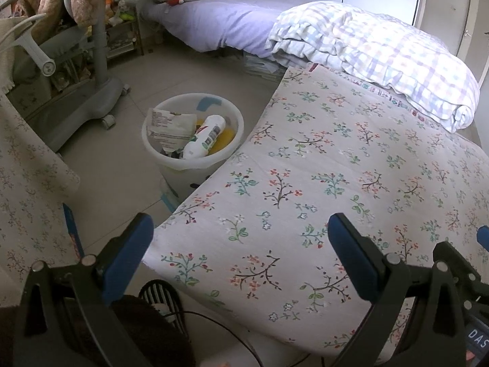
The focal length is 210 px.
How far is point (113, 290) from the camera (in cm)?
5.7
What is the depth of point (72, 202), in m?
0.57
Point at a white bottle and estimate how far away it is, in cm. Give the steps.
Pixel: (204, 140)
Endpoints: (196, 132), (212, 145)
Apparent size = √((212 − 196)² + (145 − 132)²) = 21 px
Actual size ≈ 3.7 cm
Depth = focal length × actual size ÷ apparent size = 210 × 3.7 ÷ 21 = 37.0 cm
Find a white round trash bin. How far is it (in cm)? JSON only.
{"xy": [183, 175], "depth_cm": 35.2}
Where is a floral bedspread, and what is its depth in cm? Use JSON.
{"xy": [332, 144], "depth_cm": 32.7}
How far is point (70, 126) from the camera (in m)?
0.71
